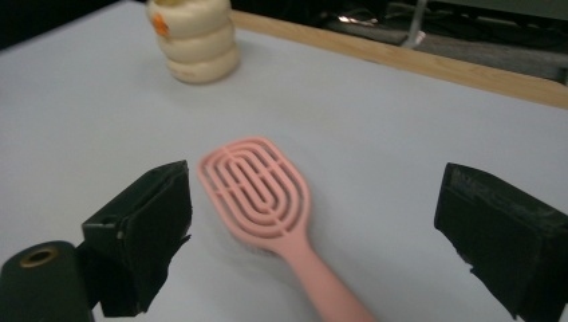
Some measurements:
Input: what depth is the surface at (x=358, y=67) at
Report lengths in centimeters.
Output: 40.4 centimetres, roughly.
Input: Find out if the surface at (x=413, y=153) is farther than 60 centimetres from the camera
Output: no
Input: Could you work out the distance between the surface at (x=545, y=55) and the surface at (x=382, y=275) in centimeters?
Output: About 188.9 centimetres apart.
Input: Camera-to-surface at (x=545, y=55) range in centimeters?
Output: The surface at (x=545, y=55) sits about 147.7 centimetres away.
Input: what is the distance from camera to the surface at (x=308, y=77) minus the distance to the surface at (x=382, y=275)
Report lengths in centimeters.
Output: Around 17.9 centimetres deeper.
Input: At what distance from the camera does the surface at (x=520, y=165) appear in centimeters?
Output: The depth is 27.3 centimetres.
